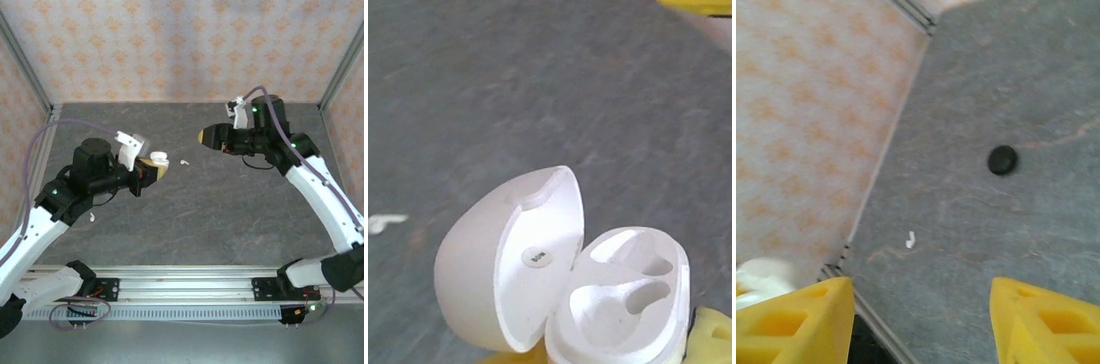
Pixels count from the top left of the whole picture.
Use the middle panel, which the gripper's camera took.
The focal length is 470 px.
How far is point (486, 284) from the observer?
66mm

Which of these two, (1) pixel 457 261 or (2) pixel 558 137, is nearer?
(1) pixel 457 261

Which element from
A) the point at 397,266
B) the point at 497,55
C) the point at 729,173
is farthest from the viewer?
the point at 497,55

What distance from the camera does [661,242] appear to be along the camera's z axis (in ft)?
0.281

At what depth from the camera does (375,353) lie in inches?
15.15

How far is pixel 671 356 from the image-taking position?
6.4cm

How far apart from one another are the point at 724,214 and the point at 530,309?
50.0cm

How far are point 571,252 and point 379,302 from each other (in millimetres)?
358

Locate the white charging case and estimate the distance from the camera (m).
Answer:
(619, 307), 0.074 m

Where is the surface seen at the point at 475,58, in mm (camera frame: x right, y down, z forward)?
(-92, -155, 603)

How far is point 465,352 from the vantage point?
39.6cm

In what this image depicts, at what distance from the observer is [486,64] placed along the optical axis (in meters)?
0.600

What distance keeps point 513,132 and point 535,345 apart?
1.552 feet

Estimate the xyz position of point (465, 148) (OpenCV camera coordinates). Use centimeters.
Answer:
(-8.8, -3.6, 51.7)

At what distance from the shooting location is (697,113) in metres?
0.625

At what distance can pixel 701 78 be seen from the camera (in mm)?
672

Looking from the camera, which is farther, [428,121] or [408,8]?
[408,8]

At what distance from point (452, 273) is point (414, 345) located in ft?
1.171
